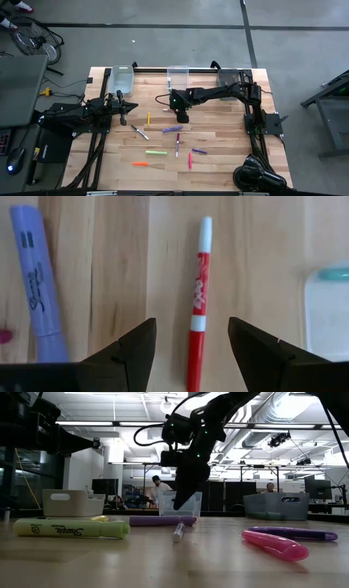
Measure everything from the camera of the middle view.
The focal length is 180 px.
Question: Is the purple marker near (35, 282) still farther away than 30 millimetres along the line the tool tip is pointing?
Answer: No.

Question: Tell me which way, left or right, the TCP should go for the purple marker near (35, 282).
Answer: Left.

